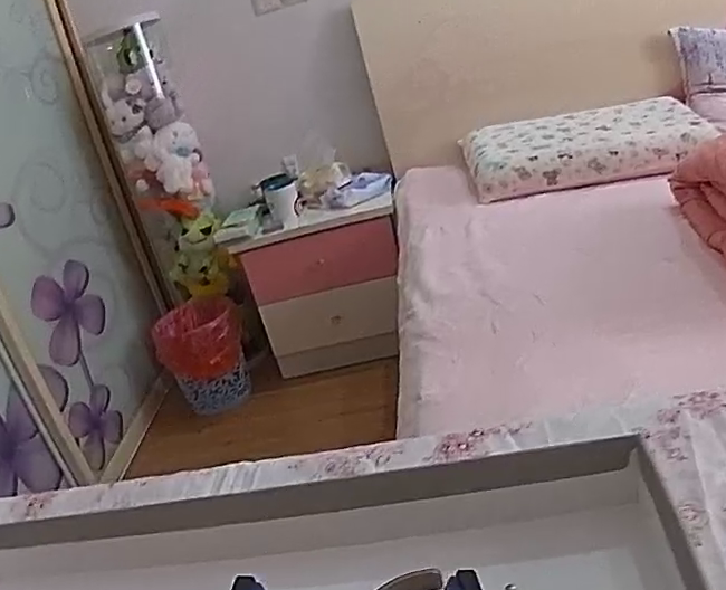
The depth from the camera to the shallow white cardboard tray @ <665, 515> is 0.2 m.
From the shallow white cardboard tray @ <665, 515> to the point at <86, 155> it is 2.1 m.
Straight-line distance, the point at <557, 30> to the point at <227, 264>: 1.2 m.
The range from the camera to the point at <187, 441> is 1.9 m.
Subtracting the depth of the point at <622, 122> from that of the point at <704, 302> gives -0.7 m.
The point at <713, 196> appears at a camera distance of 1.2 m.
